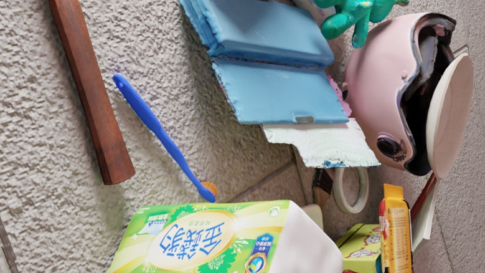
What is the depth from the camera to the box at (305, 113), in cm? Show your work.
Opposite edges: (211, 58), (379, 164)
Physical size parallel to the image plane ≈ 24.9 cm
Size in pixels = sqrt((379 - 211)^2 + (164 - 58)^2) = 199 px
Focal length ≈ 570 px
Depth = focal length * physical size / size in pixels = 570 * 24.9 / 199 = 71.3 cm
